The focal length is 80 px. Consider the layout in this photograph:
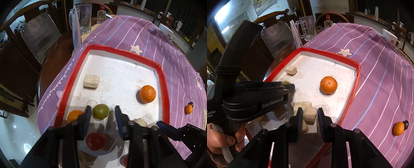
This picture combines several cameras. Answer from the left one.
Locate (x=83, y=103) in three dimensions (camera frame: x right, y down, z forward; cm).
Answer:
(-3.6, 3.0, 14.2)

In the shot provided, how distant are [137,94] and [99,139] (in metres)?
0.117

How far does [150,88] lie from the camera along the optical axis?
13.3cm

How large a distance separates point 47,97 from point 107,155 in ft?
0.604

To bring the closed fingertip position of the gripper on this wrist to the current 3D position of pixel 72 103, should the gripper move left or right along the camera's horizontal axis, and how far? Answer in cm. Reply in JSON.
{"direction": "left", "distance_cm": 5.8}

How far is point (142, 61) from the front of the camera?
181 mm

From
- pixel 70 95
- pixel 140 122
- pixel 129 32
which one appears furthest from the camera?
pixel 129 32

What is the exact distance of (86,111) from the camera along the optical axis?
10.4 cm

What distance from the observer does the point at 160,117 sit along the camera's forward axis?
0.139m

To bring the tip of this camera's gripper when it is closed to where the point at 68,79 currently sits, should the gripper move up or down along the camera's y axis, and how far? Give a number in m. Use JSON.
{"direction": "up", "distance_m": 0.047}

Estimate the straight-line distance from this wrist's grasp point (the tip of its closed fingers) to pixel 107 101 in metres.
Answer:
0.020

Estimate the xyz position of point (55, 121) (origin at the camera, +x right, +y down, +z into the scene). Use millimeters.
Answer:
(-73, 53, 97)

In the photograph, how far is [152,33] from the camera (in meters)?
0.297

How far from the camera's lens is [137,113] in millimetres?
141

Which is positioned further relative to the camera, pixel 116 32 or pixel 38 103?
pixel 116 32

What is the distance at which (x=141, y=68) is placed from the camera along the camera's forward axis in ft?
0.631

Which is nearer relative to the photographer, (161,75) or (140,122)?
(140,122)

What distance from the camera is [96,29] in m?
0.238

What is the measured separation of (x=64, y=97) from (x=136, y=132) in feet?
0.374

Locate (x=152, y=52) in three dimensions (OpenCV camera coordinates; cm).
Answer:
(17.9, -12.5, 23.0)

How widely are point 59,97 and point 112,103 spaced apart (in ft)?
0.395

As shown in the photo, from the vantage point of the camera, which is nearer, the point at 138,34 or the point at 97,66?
the point at 97,66

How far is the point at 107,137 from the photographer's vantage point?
0.391 ft

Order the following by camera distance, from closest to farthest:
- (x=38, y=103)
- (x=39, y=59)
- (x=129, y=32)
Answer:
(x=38, y=103) < (x=129, y=32) < (x=39, y=59)

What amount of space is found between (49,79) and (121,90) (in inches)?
7.78

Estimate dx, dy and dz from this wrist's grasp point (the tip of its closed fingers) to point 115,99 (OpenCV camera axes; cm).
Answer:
(2.3, -1.0, 2.0)

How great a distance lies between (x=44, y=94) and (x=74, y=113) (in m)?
0.122
